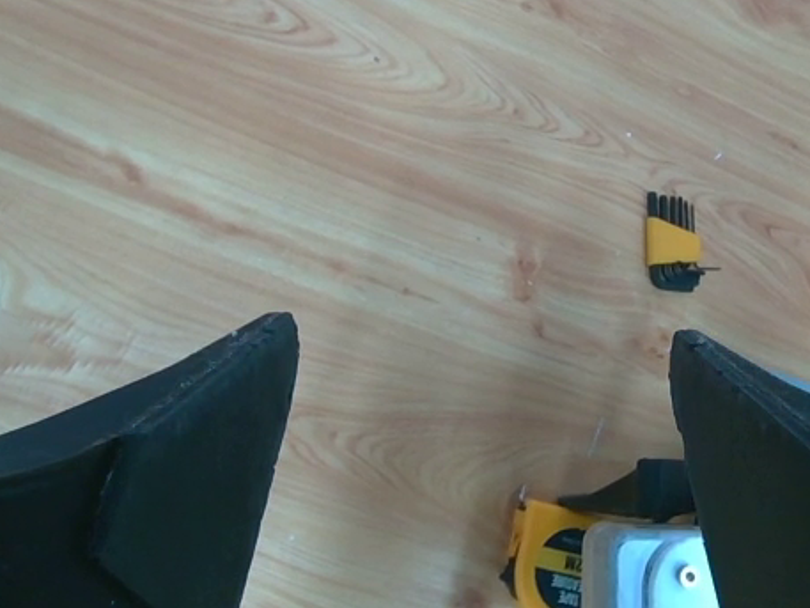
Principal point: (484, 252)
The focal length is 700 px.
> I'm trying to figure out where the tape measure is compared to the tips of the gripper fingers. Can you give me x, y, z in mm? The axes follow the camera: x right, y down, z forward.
28, 135, 179
